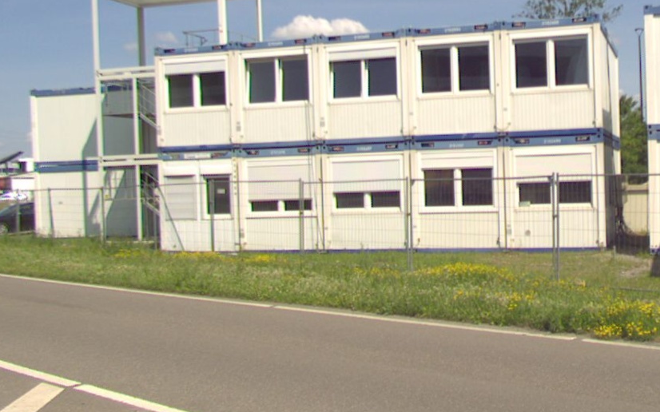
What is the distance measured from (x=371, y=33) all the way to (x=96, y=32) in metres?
11.8

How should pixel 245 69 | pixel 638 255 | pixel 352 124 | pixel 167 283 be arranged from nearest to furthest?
pixel 167 283, pixel 638 255, pixel 352 124, pixel 245 69

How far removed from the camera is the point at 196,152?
23.0 metres

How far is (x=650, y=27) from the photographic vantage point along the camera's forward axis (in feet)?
55.8

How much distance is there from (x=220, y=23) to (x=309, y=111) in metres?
6.76

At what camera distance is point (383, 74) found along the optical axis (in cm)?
2528

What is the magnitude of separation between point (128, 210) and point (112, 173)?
4.82 feet

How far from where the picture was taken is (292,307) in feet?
35.9

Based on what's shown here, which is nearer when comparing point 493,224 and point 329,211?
point 493,224

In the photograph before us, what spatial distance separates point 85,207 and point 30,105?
4.40 m

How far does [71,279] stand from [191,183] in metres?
7.81

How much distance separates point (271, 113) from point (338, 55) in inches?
94.6

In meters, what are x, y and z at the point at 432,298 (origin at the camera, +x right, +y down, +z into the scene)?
(1.26, 1.10, 9.69)

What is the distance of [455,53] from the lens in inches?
775

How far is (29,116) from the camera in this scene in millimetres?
32603

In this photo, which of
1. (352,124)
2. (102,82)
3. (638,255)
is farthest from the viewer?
(102,82)

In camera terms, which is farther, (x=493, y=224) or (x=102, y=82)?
(x=102, y=82)

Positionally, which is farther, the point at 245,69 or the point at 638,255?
the point at 245,69

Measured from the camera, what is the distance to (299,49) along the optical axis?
2136 cm

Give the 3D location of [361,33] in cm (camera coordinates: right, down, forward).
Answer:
(82, -427, 2041)

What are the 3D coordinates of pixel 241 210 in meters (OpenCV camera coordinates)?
(-2.27, 0.10, 22.21)

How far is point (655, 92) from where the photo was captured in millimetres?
17065

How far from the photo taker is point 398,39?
20.2m
